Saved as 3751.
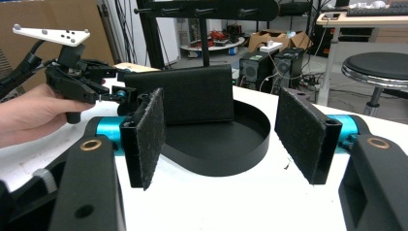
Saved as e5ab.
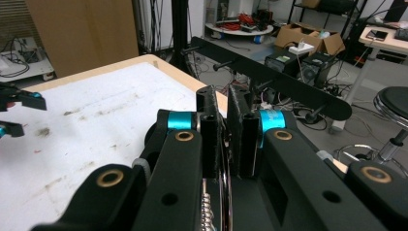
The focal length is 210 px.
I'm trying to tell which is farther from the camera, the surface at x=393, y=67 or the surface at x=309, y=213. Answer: the surface at x=393, y=67
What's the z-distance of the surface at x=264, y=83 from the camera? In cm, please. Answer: 24.8 centimeters
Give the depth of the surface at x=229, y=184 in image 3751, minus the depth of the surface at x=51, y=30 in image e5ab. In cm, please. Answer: -127.5 centimeters
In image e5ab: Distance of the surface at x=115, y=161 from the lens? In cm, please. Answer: 37.6 centimeters
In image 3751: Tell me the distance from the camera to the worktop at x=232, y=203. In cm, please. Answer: 23.7 centimeters
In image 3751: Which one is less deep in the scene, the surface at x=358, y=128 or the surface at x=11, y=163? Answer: the surface at x=358, y=128
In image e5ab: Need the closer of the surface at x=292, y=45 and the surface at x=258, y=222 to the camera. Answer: the surface at x=258, y=222
